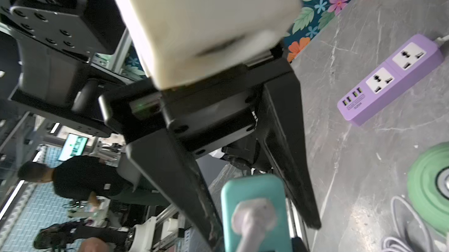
How wide does the hand have to open to take the lilac plastic power strip at (x=417, y=58) (cm)? Answer in JSON.
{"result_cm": 5.6}
please estimate depth for the lilac plastic power strip at (x=417, y=58)
Use cm. Answer in JSON.
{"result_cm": 31.4}
